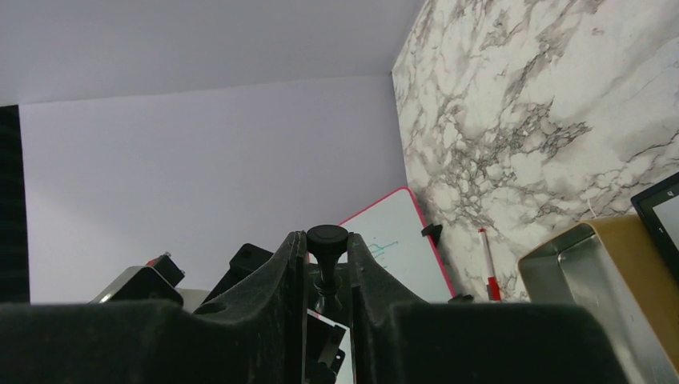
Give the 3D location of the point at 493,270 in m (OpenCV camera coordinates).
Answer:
(0.223, 0.113, 0.508)

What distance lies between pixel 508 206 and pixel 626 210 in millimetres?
168

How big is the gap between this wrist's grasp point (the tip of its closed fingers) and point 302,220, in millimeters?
737

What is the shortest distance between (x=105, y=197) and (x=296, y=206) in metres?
0.46

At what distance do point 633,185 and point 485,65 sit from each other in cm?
25.9

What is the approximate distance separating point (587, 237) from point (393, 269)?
40.6 centimetres

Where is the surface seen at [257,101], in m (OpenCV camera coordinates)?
(-0.219, -0.243, 0.907)

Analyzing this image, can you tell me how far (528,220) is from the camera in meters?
0.42

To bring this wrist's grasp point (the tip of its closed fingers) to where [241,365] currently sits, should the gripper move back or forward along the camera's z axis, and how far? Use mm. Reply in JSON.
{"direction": "back", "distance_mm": 99}

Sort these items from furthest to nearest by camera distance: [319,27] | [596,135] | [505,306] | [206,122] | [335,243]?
[206,122], [319,27], [596,135], [335,243], [505,306]

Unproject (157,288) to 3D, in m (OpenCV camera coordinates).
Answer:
(-0.127, 0.065, 0.238)

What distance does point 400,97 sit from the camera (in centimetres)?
83.8

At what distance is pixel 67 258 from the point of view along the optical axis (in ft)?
2.67

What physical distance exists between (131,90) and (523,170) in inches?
35.05

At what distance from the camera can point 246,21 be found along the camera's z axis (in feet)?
2.17

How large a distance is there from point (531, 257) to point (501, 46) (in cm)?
26.3

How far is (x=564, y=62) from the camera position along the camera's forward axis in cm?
33.7

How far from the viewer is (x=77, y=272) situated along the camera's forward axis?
810 millimetres

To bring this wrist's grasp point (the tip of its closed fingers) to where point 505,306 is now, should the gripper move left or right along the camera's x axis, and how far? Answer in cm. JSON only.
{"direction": "right", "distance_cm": 2.1}

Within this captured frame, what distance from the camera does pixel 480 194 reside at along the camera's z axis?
1.719ft

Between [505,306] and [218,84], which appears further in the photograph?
[218,84]

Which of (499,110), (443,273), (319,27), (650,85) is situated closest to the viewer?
(650,85)

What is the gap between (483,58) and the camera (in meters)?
0.48

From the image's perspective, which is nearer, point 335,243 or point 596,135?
point 335,243

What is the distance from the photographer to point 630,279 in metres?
0.24

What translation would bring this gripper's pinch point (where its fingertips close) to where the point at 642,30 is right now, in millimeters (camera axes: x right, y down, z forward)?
(235, -143, 113)

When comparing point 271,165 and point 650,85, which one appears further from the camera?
point 271,165
